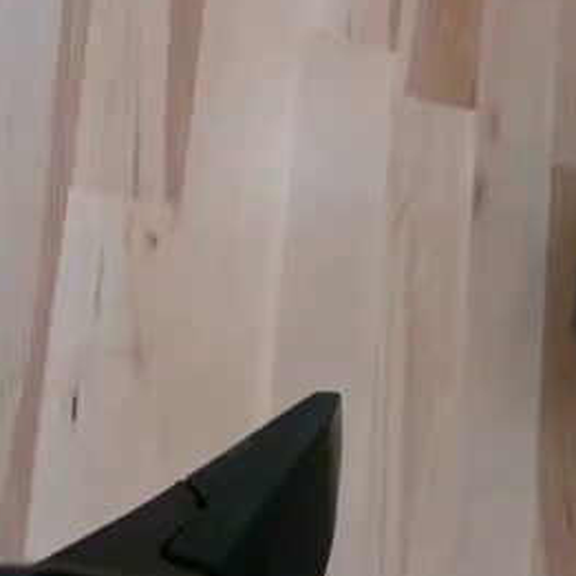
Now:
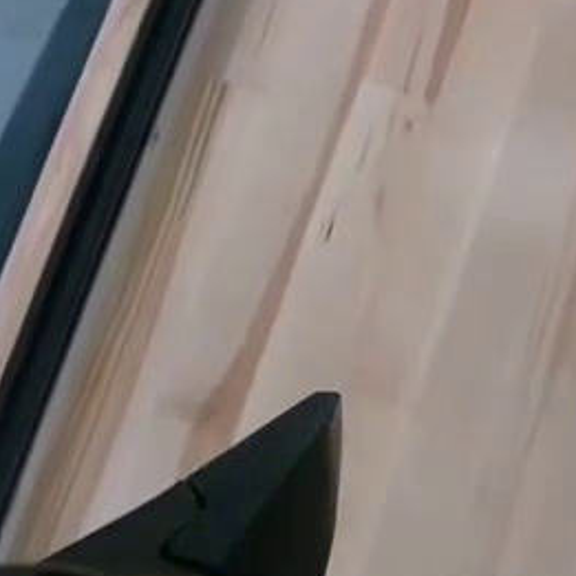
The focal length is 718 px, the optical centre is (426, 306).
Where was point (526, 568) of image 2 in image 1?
out of view
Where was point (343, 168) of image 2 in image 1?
[72, 317]
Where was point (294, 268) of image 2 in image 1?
[35, 474]
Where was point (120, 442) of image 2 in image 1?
out of view
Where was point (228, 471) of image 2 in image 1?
on the gripper
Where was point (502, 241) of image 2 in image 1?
[312, 357]
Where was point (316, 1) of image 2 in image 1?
out of view
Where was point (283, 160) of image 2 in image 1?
out of view
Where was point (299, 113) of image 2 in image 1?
out of view
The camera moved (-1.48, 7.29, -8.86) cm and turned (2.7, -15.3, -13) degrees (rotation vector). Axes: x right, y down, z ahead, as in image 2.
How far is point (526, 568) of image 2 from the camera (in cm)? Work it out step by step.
In image 1: out of view, so can't triangulate
Depth by eye ≈ 39.9 cm
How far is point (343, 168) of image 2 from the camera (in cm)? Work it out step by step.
In image 1: (72, 317)
Lens distortion: small
Corrected for the turn = (72, 317) rotated by (-2.7, 15.3, 13) degrees = (288, 296)
Disparity in y = 296 - 168 = 128 px
Pixels from centre = 296 - 306 = -10 px
Depth = (focal length · move down - pixels from centre · move ahead) / disparity = (718 · 7.29 - (-10) · (-8.86)) / 128 = (5234.22 - 88.6) / 128 = 5145.62 / 128 = 40.2 cm
